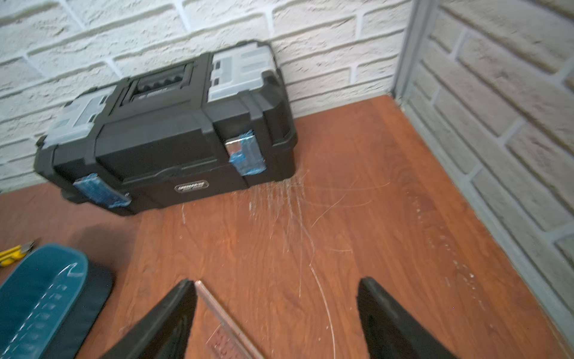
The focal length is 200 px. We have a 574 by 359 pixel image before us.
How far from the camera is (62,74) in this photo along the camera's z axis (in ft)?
1.428

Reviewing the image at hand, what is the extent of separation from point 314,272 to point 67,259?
0.458 m

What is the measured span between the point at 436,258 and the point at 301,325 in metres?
0.210

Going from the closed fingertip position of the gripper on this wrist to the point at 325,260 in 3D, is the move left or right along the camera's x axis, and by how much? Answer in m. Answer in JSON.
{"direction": "right", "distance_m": 0.070}

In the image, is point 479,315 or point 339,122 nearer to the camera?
point 479,315

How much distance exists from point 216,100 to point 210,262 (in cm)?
25.1

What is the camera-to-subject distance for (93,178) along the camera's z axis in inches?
12.68

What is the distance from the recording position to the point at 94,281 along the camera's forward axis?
329mm

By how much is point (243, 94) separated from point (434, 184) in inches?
13.53

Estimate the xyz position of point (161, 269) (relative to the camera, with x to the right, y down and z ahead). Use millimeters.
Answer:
(-213, 154, 361)

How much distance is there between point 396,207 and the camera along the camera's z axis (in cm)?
33.3

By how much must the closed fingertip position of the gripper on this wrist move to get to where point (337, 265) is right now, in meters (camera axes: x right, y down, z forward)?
(0.086, 0.074, 0.211)

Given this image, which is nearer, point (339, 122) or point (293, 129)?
point (293, 129)

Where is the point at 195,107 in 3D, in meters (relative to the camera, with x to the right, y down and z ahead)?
(-0.127, -0.097, 0.301)

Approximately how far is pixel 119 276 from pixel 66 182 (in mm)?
177

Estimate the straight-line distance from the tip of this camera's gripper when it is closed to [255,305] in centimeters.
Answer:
24.3

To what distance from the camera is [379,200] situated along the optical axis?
345 millimetres

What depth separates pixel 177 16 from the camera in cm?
37.8

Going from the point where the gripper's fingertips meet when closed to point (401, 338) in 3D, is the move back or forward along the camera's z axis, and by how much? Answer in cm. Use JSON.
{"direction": "back", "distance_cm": 3.1}

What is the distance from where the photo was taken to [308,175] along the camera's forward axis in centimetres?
40.2

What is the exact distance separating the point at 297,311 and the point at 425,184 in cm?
28.7

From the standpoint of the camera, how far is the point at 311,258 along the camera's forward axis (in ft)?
1.043

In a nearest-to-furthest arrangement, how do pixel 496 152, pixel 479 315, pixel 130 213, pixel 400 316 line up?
pixel 400 316 < pixel 479 315 < pixel 496 152 < pixel 130 213

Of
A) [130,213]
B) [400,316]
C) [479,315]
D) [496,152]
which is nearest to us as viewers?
[400,316]

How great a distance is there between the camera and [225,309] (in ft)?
1.001

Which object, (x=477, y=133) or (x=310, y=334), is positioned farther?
(x=477, y=133)

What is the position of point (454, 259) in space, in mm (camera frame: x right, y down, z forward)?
(244, 106, 280)
